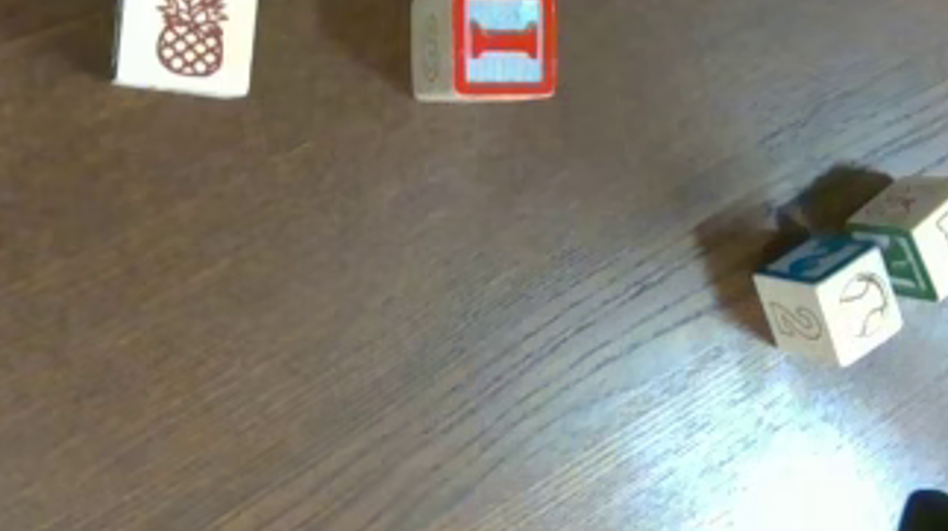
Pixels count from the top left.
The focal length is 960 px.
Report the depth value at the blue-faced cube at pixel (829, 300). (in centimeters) 29.5 cm
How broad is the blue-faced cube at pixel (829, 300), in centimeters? 4.0 cm
